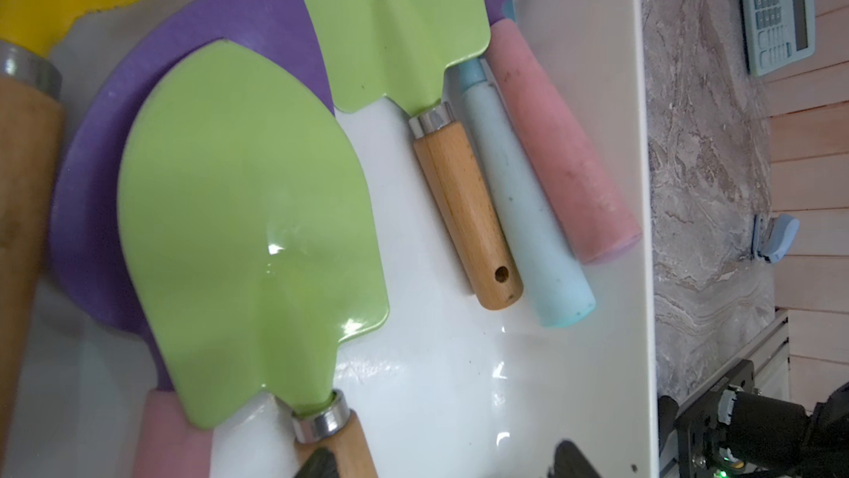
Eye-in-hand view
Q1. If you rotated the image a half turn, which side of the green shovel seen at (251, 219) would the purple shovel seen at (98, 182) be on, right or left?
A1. right

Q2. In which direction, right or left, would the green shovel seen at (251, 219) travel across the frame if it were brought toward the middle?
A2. right

